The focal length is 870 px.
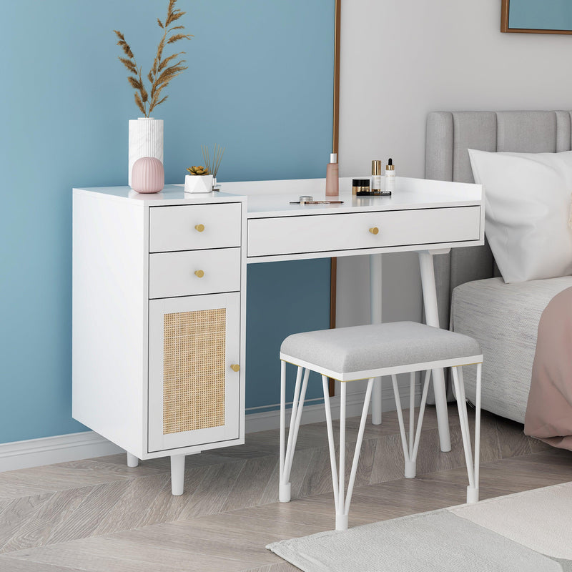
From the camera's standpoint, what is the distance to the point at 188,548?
6.76 ft

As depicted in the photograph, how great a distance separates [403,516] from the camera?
7.34 feet

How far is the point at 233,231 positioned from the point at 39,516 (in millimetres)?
880

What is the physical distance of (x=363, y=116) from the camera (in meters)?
3.01

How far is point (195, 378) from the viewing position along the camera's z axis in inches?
89.7

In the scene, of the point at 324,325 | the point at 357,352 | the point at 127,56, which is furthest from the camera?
the point at 324,325

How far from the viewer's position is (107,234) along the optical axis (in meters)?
2.31

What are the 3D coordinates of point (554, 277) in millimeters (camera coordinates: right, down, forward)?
(941, -29, 3059)

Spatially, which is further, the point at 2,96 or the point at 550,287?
the point at 550,287

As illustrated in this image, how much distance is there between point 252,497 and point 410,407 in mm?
531

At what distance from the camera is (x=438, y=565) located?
1.97 meters

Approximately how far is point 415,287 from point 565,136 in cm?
84

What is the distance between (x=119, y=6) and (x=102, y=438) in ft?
4.21

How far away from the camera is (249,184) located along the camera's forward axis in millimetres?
2727

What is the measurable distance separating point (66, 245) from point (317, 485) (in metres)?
1.00

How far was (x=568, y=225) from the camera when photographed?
3010 millimetres

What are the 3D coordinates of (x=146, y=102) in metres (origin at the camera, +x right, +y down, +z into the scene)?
(-0.41, -0.55, 2.60)

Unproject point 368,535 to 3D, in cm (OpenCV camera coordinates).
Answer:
(20, 60, 212)

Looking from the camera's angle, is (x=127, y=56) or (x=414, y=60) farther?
(x=414, y=60)

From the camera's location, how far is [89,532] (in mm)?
2141

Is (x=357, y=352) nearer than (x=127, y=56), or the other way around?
(x=357, y=352)

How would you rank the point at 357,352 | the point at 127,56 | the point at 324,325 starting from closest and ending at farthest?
the point at 357,352 < the point at 127,56 < the point at 324,325

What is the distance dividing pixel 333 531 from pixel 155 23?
1.53 m
